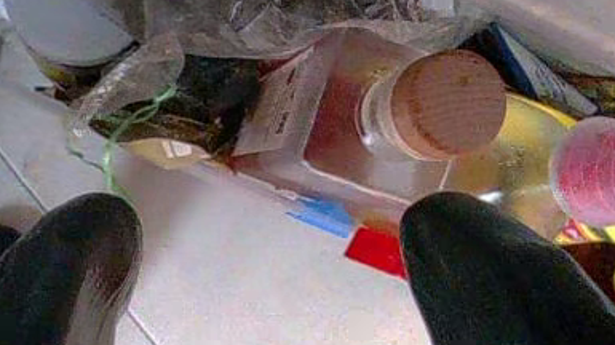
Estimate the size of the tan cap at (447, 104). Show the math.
True span ≈ 3.4 cm
Opposite edges: (394, 120), (504, 87)
Apparent span = sqrt((504 - 394)^2 + (120 - 87)^2) = 115 px
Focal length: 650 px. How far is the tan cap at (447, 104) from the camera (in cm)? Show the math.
Depth = focal length * true span / apparent span = 650 * 3.4 / 115 = 19.2 cm
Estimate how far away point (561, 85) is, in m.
0.31
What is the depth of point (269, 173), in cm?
30.7
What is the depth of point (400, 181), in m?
0.24
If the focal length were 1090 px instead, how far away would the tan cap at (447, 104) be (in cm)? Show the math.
Depth = focal length * true span / apparent span = 1090 * 3.4 / 115 = 32.2 cm
